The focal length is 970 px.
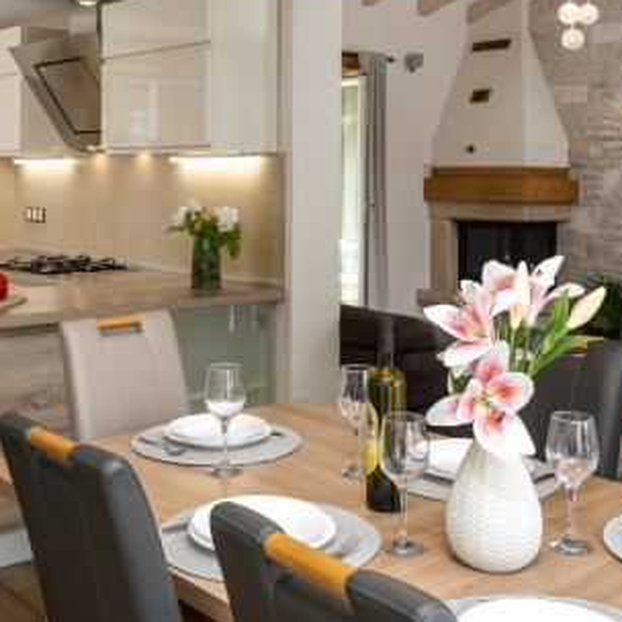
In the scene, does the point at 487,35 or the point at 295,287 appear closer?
the point at 295,287

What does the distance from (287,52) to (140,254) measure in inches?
58.5

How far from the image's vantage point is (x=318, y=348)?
157 inches

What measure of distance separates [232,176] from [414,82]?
4313 millimetres

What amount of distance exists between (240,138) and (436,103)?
4884mm

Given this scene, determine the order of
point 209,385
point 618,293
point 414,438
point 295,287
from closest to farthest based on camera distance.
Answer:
point 414,438, point 209,385, point 295,287, point 618,293

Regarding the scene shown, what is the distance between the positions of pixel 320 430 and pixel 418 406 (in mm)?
2142

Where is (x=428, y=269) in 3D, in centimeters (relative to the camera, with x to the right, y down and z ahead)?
(101, -37, 837)

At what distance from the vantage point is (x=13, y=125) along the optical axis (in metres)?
4.99

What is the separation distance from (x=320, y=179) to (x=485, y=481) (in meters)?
2.56

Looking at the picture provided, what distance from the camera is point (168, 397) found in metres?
2.51

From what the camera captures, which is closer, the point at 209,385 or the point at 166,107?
the point at 209,385

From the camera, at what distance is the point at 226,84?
12.2 ft

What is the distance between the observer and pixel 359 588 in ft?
2.93

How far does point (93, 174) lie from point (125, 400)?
295cm

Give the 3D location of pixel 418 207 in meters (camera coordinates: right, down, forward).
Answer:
(0.91, -0.88, 8.26)

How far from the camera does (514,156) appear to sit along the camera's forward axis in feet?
25.4

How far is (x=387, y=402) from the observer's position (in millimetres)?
1792

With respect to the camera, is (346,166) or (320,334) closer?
(320,334)

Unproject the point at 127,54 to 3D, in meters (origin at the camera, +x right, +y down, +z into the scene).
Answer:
(-0.80, -1.12, 4.17)

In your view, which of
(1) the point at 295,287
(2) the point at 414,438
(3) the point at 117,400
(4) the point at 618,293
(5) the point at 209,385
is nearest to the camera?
(2) the point at 414,438

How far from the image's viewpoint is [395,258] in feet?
26.4

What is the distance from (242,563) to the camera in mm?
1063
